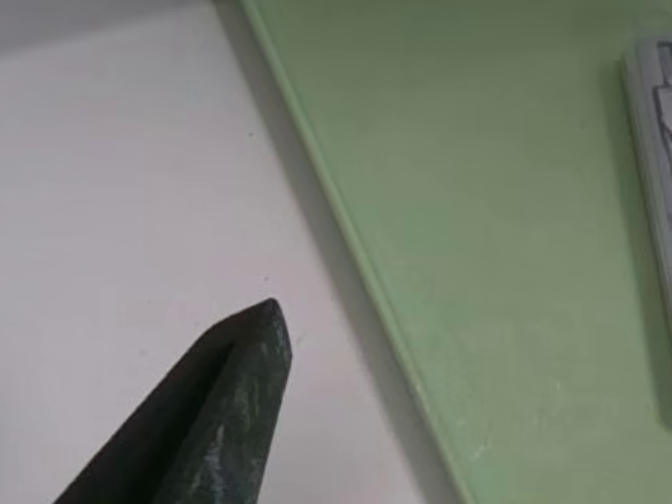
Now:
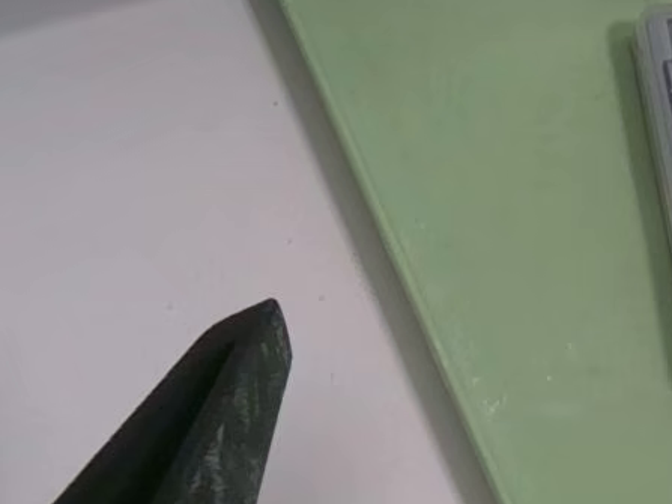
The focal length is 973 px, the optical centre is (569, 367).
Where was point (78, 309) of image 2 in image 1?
[46, 353]
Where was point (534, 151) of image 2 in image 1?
[520, 181]
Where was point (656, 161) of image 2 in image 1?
[646, 191]
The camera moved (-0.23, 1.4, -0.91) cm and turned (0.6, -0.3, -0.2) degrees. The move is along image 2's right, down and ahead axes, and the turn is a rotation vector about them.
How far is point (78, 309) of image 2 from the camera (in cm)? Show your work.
In image 1: (46, 353)
Lens distortion: small
Corrected for the turn = (46, 353) rotated by (-0.6, 0.3, 0.2) degrees = (53, 361)
Parallax in y = 361 - 309 = 52 px
Pixels from centre = 361 - 367 = -6 px
Depth = (focal length · move down - pixels from centre · move ahead) / parallax = (973 · 1.4 - (-6) · (-0.91)) / 52 = (1362.2 - 5.46) / 52 = 1356.74 / 52 = 26.1 cm
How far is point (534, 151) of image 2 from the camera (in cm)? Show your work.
In image 1: (520, 181)
Lens distortion: small
Corrected for the turn = (520, 181) rotated by (-0.6, 0.3, 0.2) degrees = (526, 191)
Parallax in y = 191 - 151 = 40 px
Pixels from centre = 191 - 367 = -176 px
Depth = (focal length · move down - pixels from centre · move ahead) / parallax = (973 · 1.4 - (-176) · (-0.91)) / 40 = (1362.2 - 160.16) / 40 = 1202.04 / 40 = 30.1 cm
